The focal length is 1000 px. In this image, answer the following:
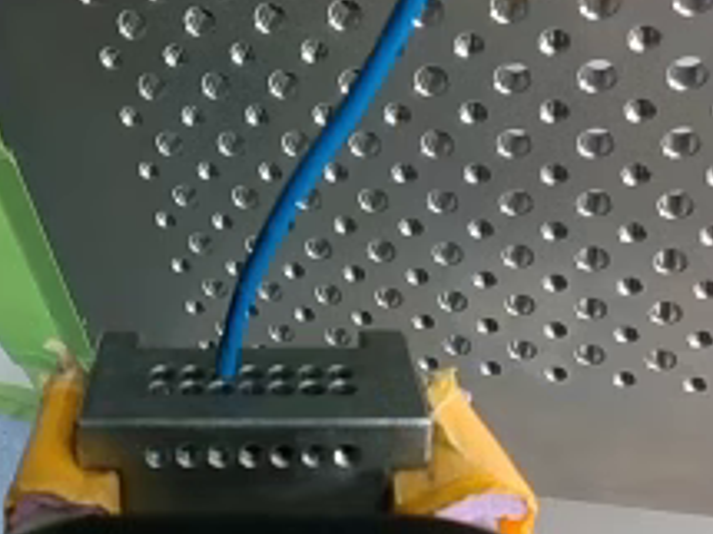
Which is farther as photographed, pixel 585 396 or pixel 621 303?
pixel 585 396

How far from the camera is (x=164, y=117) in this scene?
0.968 ft

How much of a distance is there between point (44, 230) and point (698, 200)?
0.209m

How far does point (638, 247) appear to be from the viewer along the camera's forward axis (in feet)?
0.966

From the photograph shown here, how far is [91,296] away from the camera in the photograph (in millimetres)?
361

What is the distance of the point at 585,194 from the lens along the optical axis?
286mm

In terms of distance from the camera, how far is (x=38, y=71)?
0.957 ft

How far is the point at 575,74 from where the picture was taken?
0.854 feet

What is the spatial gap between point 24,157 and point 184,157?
0.057m

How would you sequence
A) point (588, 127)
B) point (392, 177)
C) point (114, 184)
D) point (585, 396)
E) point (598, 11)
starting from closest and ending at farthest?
point (598, 11)
point (588, 127)
point (392, 177)
point (114, 184)
point (585, 396)

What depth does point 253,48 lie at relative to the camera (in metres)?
0.272

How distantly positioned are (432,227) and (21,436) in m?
0.248

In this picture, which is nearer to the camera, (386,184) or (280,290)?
(386,184)

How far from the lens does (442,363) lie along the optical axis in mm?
347

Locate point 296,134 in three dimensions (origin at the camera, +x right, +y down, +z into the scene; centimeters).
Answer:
(-1.7, -3.9, 29.3)

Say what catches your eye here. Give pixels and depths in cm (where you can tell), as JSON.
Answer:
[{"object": "blue cable", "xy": [353, 97]}, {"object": "perforated table", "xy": [691, 257], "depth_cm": 29.3}]

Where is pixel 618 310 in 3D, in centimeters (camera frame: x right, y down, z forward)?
(7.8, 1.3, 31.3)

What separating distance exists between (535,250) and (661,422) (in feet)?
0.275
